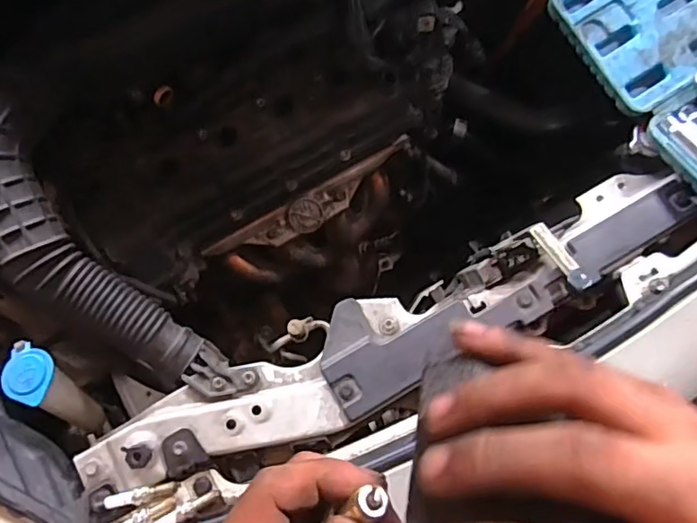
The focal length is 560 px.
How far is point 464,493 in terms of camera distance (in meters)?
0.170

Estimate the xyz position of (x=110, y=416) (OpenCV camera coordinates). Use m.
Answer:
(-0.339, 0.221, 0.792)

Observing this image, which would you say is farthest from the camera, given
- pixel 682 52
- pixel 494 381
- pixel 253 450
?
pixel 682 52

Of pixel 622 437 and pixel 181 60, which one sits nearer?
pixel 622 437

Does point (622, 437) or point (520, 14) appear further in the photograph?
point (520, 14)

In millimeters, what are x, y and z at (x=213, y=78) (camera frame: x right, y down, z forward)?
(-163, -220, 674)

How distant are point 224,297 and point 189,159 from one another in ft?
0.905

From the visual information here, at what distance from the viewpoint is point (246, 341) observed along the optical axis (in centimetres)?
90.9

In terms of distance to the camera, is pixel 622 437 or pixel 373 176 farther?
pixel 373 176

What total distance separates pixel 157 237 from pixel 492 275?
39.8 centimetres

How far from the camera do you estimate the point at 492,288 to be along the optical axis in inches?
24.70

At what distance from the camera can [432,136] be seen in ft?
2.545

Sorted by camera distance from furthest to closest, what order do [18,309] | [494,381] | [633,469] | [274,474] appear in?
[18,309] → [274,474] → [494,381] → [633,469]

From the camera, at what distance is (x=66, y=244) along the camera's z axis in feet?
1.957

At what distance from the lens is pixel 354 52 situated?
2.238 feet

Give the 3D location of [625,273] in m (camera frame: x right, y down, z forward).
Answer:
(0.288, 0.012, 0.595)

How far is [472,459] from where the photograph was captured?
0.170 metres

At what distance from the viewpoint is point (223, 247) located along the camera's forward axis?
2.472 feet

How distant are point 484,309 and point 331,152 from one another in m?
0.290

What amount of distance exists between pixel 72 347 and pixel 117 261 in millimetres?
201

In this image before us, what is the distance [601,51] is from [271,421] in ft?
1.822

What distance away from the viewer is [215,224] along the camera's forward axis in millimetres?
718

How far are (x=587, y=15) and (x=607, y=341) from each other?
37.2 cm
